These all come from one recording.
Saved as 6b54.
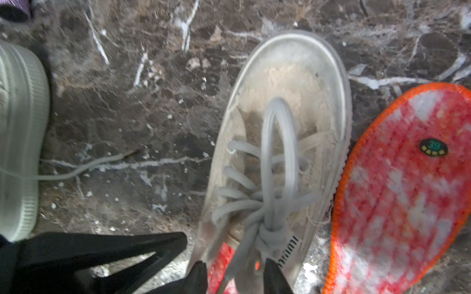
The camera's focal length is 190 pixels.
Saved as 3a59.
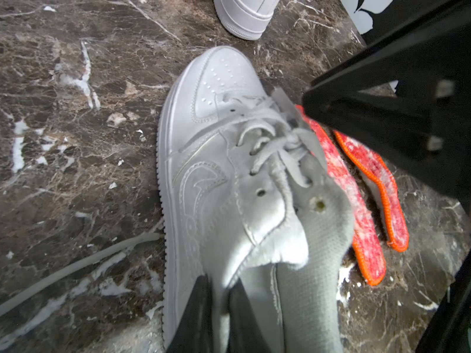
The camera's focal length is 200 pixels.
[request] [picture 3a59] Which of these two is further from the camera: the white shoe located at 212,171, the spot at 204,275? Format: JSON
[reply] {"value": "white shoe located at 212,171"}
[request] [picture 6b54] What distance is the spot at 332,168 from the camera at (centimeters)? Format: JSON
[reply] {"value_cm": 13.1}
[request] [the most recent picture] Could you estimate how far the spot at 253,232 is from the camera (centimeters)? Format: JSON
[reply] {"value_cm": 7.9}
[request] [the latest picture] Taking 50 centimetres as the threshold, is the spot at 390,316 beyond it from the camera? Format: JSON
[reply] {"value": false}
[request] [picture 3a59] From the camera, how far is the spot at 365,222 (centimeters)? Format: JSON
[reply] {"value_cm": 25.8}
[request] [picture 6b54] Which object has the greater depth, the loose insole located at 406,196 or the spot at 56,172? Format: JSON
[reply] {"value": "spot at 56,172"}
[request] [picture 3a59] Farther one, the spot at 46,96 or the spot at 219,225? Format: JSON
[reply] {"value": "spot at 46,96"}
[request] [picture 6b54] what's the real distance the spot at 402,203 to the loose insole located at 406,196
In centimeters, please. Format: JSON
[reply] {"value_cm": 0.6}
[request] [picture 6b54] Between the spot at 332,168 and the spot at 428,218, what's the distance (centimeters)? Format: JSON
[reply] {"value_cm": 7.8}
